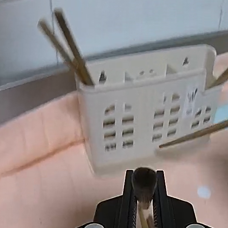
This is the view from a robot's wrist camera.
[INFO] the white slotted utensil caddy at (149, 110) measured width (cm): 12
[INFO] the peach towel at (41, 178) to the white slotted utensil caddy at (149, 110) dist (cm): 18
[INFO] the white slotted utensil caddy at (149, 110) depth (cm): 31
